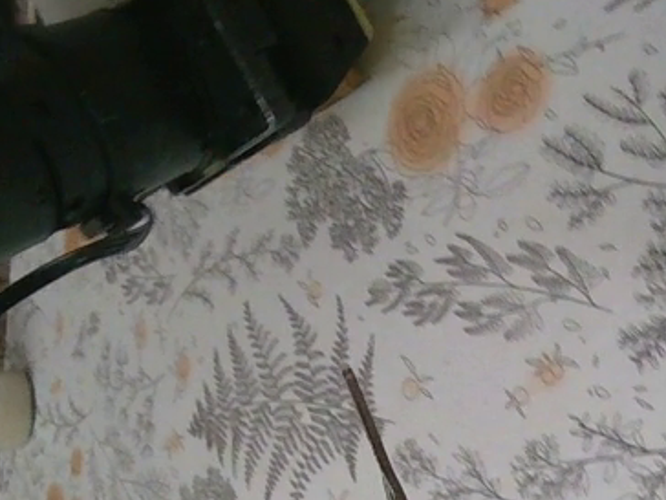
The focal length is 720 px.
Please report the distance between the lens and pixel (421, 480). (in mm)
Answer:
264 mm
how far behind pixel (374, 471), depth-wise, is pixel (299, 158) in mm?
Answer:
61 mm
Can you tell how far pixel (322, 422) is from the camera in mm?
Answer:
313 mm
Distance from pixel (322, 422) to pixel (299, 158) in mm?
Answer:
123 mm
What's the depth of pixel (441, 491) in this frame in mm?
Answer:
255 mm
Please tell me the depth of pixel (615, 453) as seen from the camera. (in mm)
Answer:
204 mm
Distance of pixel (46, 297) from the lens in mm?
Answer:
595 mm
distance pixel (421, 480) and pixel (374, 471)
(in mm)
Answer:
26 mm
